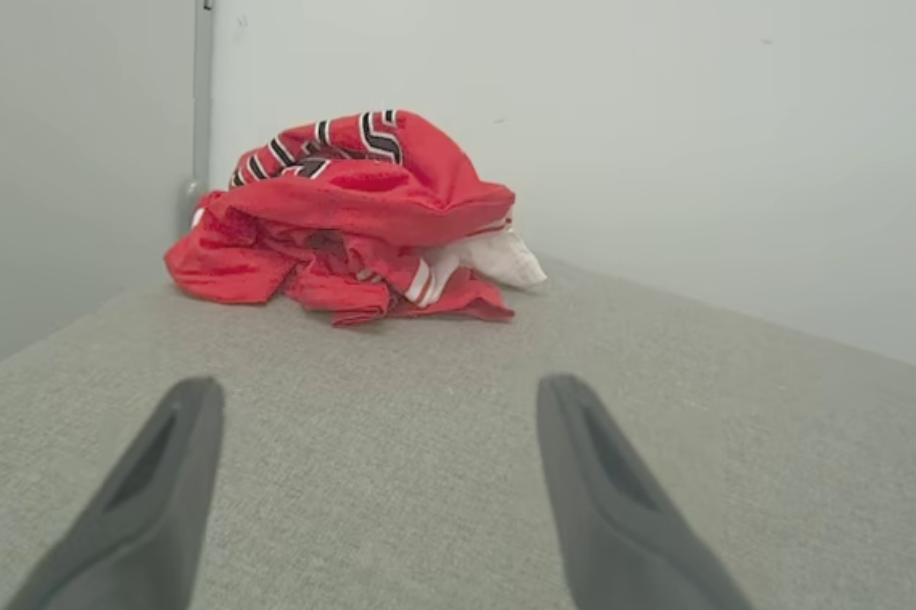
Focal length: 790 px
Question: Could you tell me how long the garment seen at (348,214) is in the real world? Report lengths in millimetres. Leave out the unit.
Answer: 184

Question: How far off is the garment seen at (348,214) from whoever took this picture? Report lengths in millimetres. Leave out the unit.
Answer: 404

